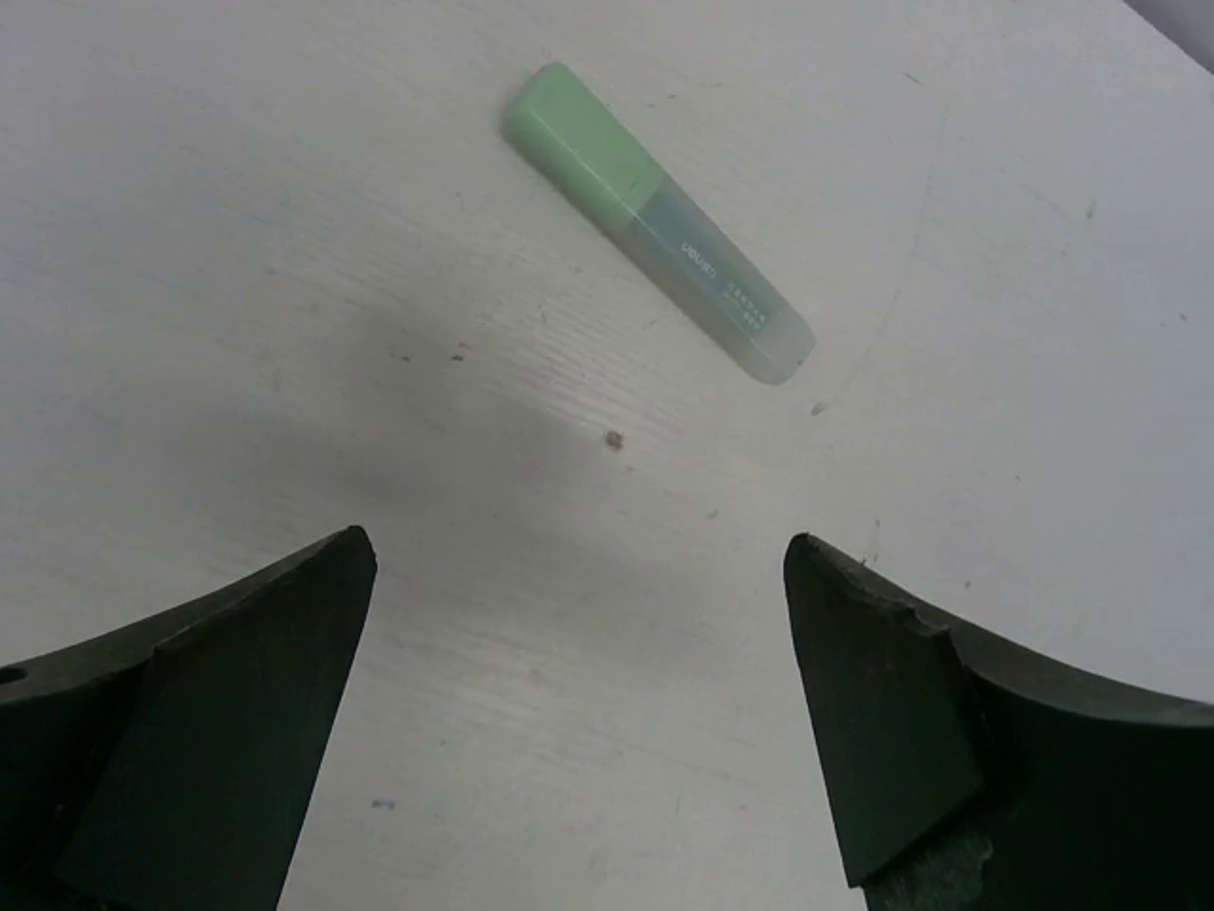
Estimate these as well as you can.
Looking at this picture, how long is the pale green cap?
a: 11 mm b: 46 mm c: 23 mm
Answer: b
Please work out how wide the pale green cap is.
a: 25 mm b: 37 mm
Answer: a
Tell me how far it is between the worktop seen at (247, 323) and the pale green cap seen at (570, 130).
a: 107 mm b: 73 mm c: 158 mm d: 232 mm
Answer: a
